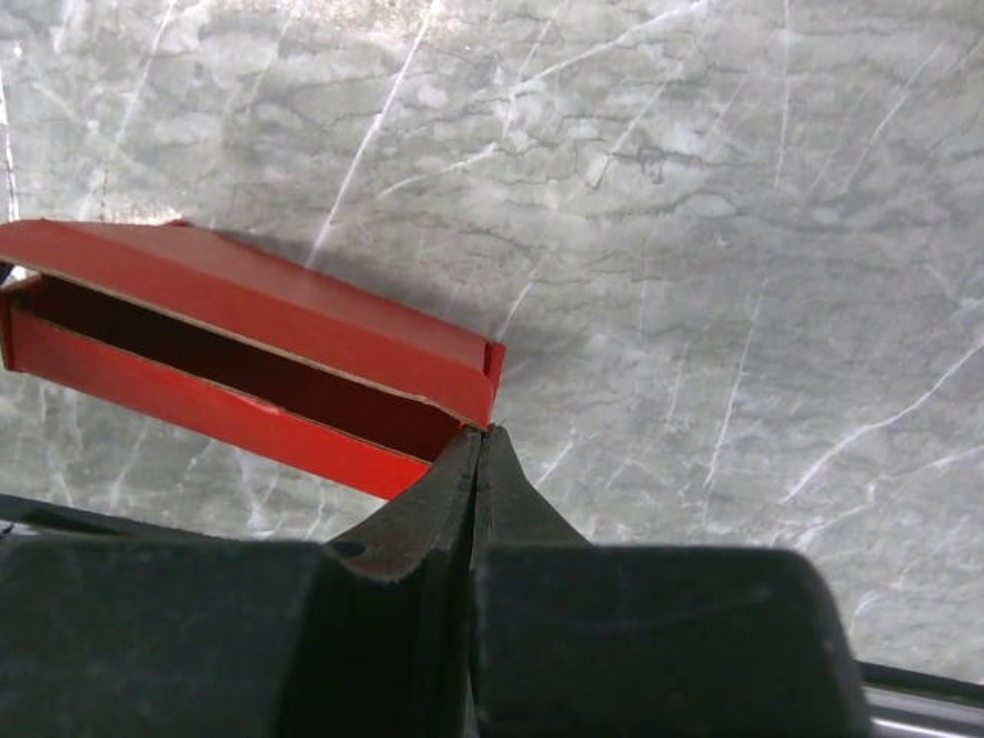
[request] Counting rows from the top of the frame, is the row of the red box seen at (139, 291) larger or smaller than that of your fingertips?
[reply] Smaller
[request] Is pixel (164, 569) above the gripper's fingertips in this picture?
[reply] No
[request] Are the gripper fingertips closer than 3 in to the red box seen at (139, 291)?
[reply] No
